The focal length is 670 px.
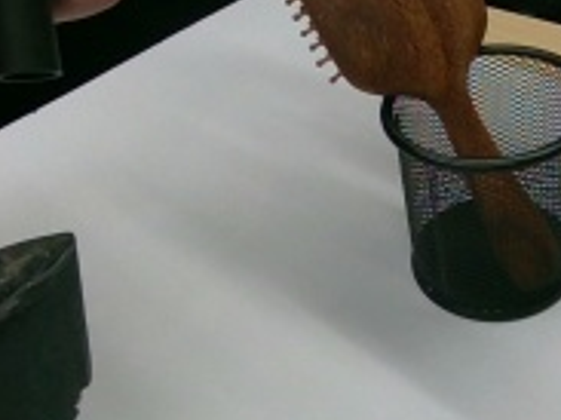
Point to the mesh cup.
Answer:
(495, 191)

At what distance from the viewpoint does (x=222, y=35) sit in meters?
0.592

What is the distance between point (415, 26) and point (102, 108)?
0.329m

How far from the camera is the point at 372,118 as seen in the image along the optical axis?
1.479ft

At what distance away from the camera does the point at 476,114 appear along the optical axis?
11.35 inches

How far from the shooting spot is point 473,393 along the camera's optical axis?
28.2cm

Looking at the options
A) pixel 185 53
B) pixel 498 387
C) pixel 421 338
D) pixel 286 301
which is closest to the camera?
pixel 498 387

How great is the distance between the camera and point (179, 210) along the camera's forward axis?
0.425 m

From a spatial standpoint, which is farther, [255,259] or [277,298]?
[255,259]

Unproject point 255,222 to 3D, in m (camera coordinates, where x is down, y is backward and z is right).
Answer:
(0.007, -0.400, -0.013)

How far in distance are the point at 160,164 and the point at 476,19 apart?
9.94 inches

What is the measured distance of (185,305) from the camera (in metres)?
0.362

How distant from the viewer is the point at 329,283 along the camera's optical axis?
0.349 metres

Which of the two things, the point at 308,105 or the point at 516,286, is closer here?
the point at 516,286

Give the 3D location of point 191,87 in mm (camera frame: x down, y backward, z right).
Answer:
(-96, -534, -68)

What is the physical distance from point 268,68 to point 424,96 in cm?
26.2

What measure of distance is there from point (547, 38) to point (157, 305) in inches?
14.47

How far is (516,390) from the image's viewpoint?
0.277 meters
